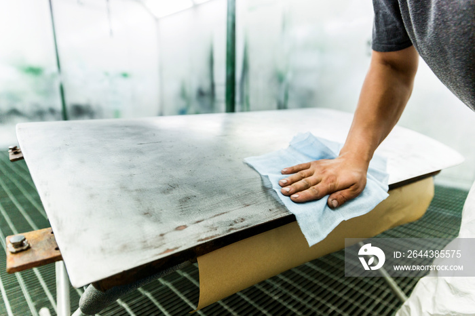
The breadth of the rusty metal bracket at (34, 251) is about 0.060 meters.
